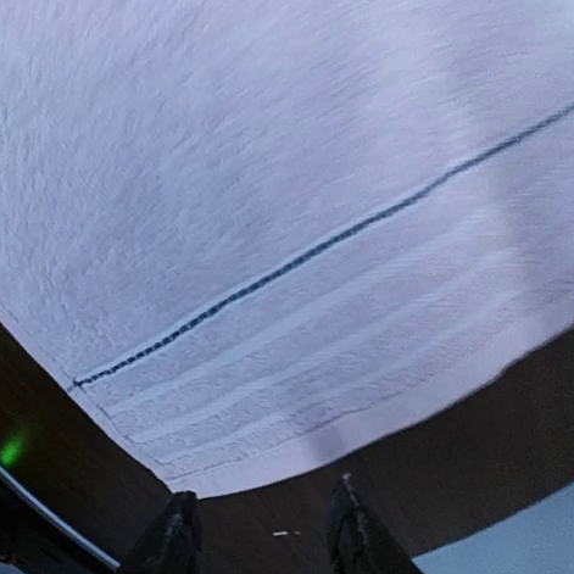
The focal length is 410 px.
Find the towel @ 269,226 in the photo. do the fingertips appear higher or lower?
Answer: In the photo, the fingertips appear lower than the towel @ 269,226.
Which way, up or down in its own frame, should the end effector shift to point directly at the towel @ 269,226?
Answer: You'd move up.
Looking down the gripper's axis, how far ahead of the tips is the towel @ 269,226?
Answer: Estimated 5.3 cm.
